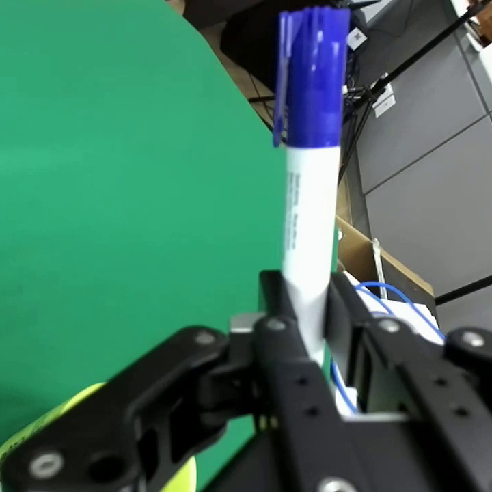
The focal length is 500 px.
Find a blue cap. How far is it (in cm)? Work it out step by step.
Location: (312, 38)
Endpoints: (277, 75), (343, 79)
Apparent size = sqrt((343 - 277)^2 + (79 - 75)^2) = 66 px
Real size ≈ 1.9 cm
Distance from the camera = focal length * real size / apparent size = 500 * 1.9 / 66 = 14.4 cm
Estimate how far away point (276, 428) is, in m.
0.087
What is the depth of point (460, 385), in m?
0.097
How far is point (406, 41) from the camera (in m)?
2.920
